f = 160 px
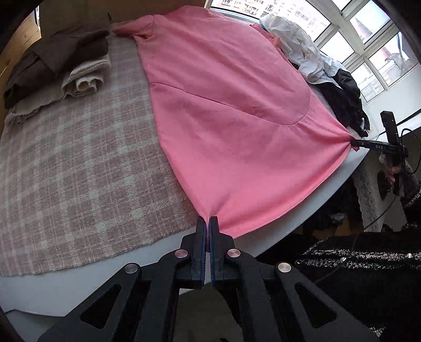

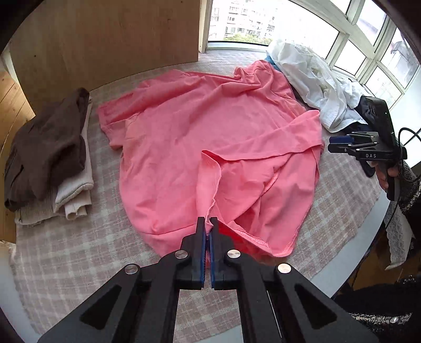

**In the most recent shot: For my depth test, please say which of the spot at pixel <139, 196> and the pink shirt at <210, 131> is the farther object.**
The pink shirt at <210, 131>.

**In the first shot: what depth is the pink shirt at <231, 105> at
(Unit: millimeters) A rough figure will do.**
225 mm.

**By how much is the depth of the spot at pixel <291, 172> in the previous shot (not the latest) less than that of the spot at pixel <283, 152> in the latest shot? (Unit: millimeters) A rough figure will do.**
40 mm.

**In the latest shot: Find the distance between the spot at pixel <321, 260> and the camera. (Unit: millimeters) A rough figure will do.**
205 mm.

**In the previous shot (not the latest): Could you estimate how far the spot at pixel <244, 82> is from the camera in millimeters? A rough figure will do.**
239 mm.

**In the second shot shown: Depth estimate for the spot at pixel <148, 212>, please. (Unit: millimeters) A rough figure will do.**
215 mm.

